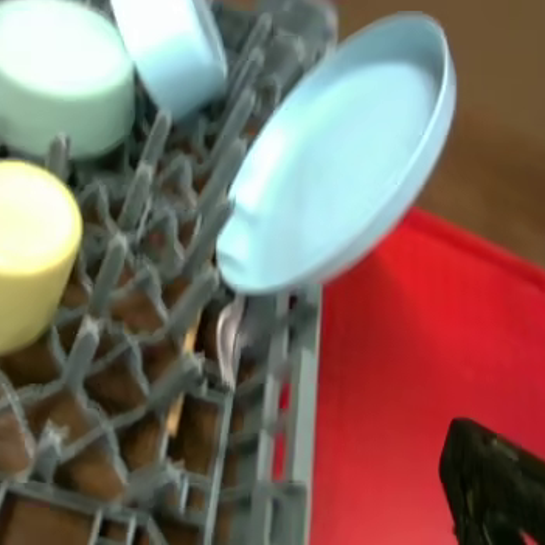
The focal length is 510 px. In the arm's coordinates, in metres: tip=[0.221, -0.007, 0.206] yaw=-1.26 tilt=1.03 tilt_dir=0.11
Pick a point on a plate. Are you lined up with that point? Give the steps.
Plate: pixel (337, 157)
Spot straight below the gripper: (70, 523)
Offset right in the picture: about 0.130 m
Offset up in the picture: about 0.208 m
Picture right, in the arm's axes = (cos(yaw), sin(yaw)) = (cos(-1.26), sin(-1.26)) = (0.306, -0.952)
Picture up, in the arm's axes = (-sin(yaw), cos(yaw)) = (0.952, 0.306)
Move = offset right * picture right + offset up * picture up = 0.130 * (0.306, -0.952) + 0.208 * (0.952, 0.306) = (0.238, -0.060) m
New position = tip + move = (0.221, -0.007) + (0.238, -0.060) = (0.459, -0.067) m
Distance to move = sqrt(0.238^2 + (-0.060)^2) = 0.245 m
Lined up (within 0.02 m)? 0.245 >= 0.02, so no
